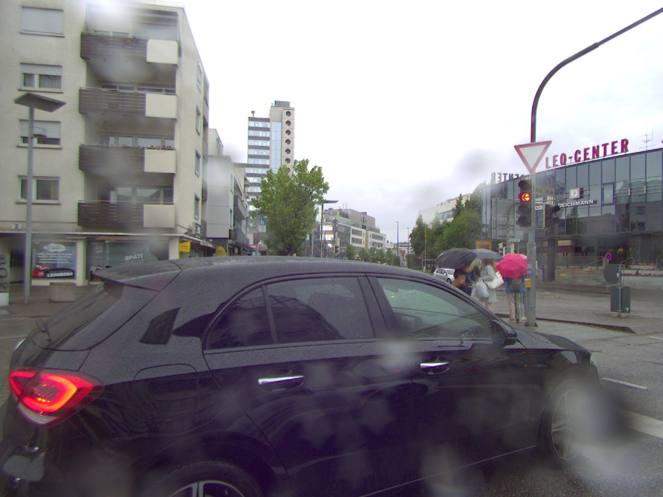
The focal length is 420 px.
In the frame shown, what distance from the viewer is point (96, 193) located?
23128 millimetres

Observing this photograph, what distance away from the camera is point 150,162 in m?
21.6

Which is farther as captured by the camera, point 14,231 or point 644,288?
point 644,288

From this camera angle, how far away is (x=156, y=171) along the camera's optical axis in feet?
74.1

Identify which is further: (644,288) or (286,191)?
(644,288)

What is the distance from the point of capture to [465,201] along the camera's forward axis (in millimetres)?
75297

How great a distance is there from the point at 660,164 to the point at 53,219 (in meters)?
45.6

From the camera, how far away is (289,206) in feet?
98.6

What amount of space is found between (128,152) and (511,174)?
738 inches

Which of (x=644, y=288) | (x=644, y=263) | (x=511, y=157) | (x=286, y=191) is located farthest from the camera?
(x=644, y=263)

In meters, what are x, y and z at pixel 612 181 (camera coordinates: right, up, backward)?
(26.60, 6.12, -40.12)

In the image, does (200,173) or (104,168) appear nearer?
(104,168)

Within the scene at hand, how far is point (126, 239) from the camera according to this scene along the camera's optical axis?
21763 mm

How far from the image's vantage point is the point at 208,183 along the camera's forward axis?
32.0 meters

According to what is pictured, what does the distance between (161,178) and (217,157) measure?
920 cm

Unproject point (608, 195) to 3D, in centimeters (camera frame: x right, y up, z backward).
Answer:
(2642, 483, -4039)

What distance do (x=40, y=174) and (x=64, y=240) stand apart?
135 inches

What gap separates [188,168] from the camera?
82.1 ft

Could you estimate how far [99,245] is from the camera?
2208cm

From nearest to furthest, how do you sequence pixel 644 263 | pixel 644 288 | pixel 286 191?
pixel 286 191
pixel 644 288
pixel 644 263

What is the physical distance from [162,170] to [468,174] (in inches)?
682

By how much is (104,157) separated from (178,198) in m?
5.10

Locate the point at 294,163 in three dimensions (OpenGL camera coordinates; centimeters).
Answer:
(-285, 628, -3231)
